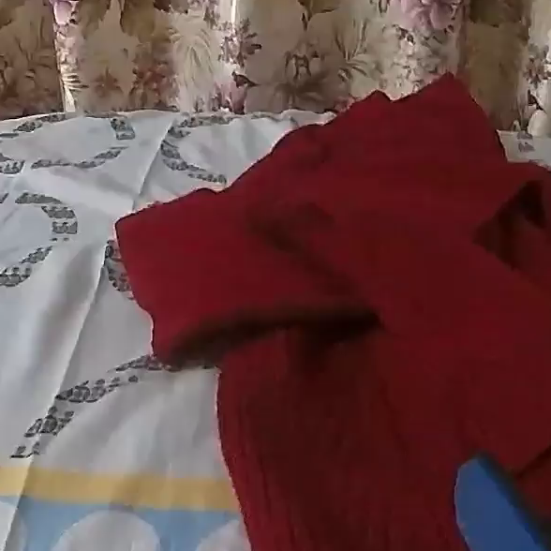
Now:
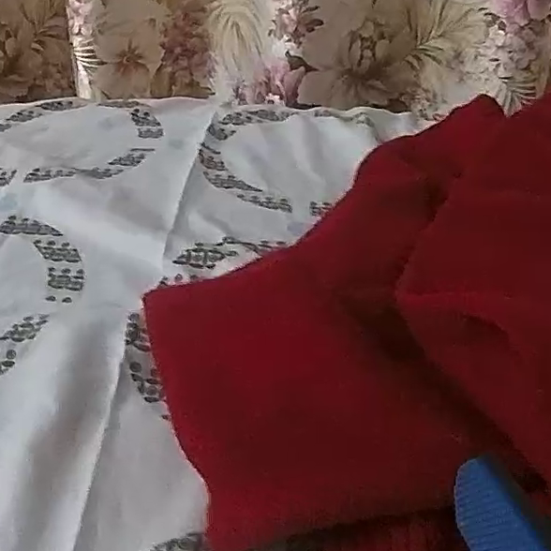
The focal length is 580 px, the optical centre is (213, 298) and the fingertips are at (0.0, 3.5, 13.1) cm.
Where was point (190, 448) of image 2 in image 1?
[142, 300]
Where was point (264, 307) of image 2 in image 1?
[190, 219]
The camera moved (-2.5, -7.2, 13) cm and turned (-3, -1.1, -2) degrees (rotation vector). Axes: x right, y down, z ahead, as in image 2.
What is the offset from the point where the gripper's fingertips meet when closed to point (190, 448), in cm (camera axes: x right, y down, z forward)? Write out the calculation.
In image 1: (142, 300)
Lens distortion: small
Corrected for the turn = (142, 300) rotated by (3, 1.1, 2) degrees = (154, 267)
Disparity in y = 267 - 448 = -181 px
Pixels from centre = 267 - 298 = -31 px
Depth = (focal length * move down - pixels from centre * move ahead) / disparity = (580 * (-7.2) - (-31) * 13) / (-181) = (-4176 - (-403)) / (-181) = -3773 / (-181) = 20.8 cm
Right of the camera: about -0.8 cm
Down from the camera: about 5.6 cm
Offset = (right, down, depth) - fingertips = (-0.8, 5.6, 20.8) - (0.0, 3.5, 13.1) = (-0.8, 2.1, 7.7) cm
Between the fingers? no
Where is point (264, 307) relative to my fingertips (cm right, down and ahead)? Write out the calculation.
In image 1: (190, 219)
Lens distortion: small
Corrected for the turn = (190, 219) rotated by (3, 1.1, 2) degrees = (204, 187)
Disparity in y = 187 - 307 = -120 px
Pixels from centre = 187 - 298 = -111 px
Depth = (focal length * move down - pixels from centre * move ahead) / disparity = (580 * (-7.2) - (-111) * 13) / (-120) = (-4176 - (-1443)) / (-120) = -2733 / (-120) = 22.8 cm
Right of the camera = (x - centre x) * depth / focal length = (264 - 213) * 22.8 / 580 = 2.0 cm
Down from the camera = (y - centre y) * depth / focal length = (307 - 298) * 22.8 / 580 = 0.4 cm
Offset = (right, down, depth) - fingertips = (2.0, 0.4, 22.8) - (0.0, 3.5, 13.1) = (2.0, -3.1, 9.7) cm
Between the fingers? no
